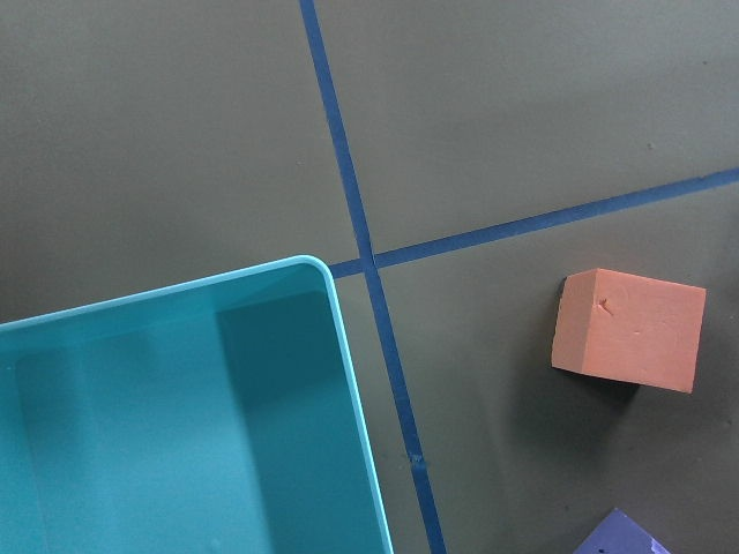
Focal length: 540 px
what is distance of the spot at <433, 320> to the camera
roughly 36.2 centimeters

Compare the spot at <129, 315> with the spot at <214, 17>: which one is closer to the camera?
the spot at <129, 315>

camera to the spot at <76, 410> distance pls
roughly 35.8 centimeters

